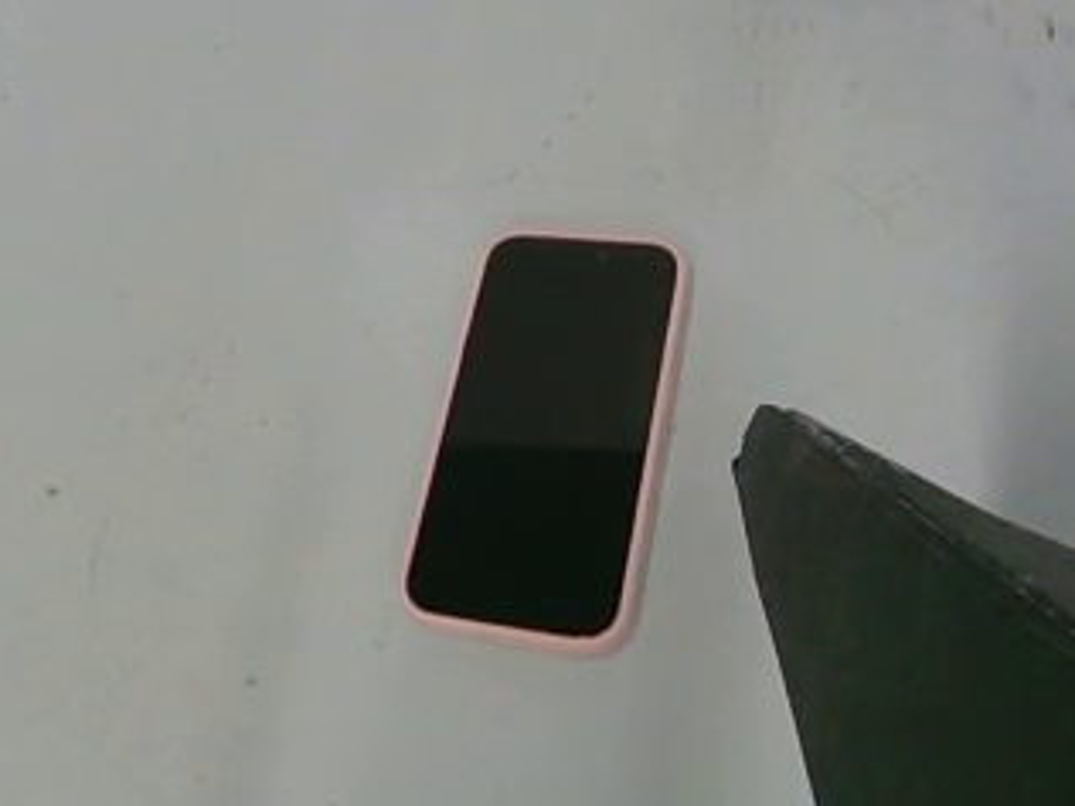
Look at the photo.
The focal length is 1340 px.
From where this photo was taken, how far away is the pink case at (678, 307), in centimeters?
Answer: 46cm
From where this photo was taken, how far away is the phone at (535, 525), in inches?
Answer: 17in
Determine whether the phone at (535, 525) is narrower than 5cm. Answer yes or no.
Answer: No
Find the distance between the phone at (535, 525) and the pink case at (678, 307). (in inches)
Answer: 4in
